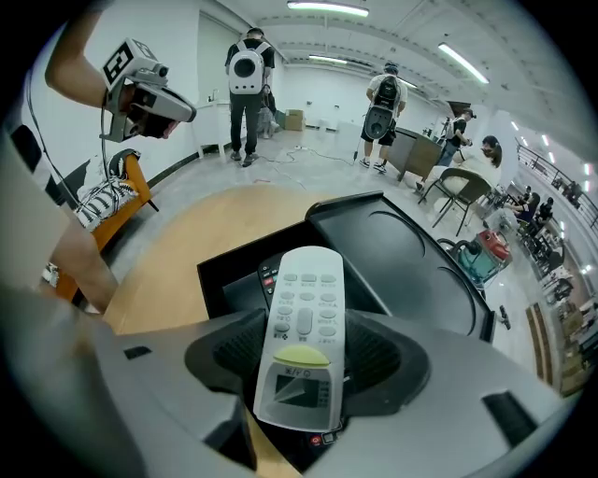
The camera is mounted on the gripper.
> what is distance between the point at (384,249) and the remote control at (304,304)
0.101 m
> Compute the norm of the vector from the point at (286,115) to the point at (284,165).
3.578 m
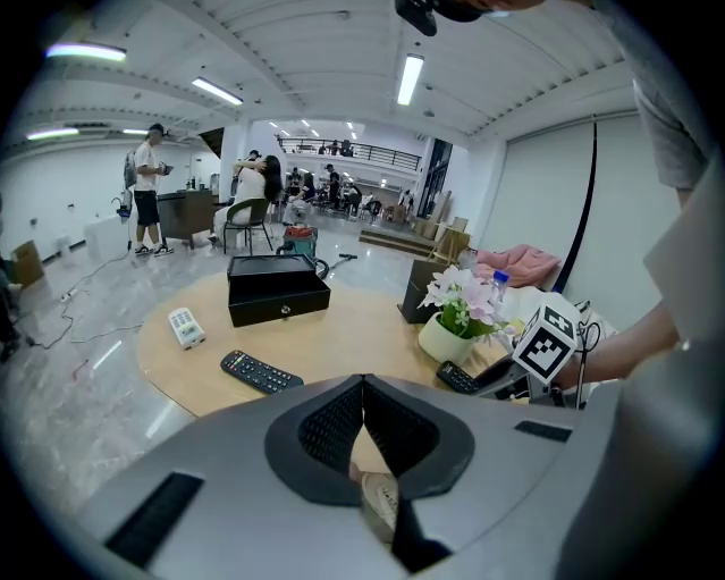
> what is distance between the point at (218,213) and the point at (352,285)
1.818 m
> Compute the norm of the vector from the point at (499,243) to the point at (279,218).
4.667 m
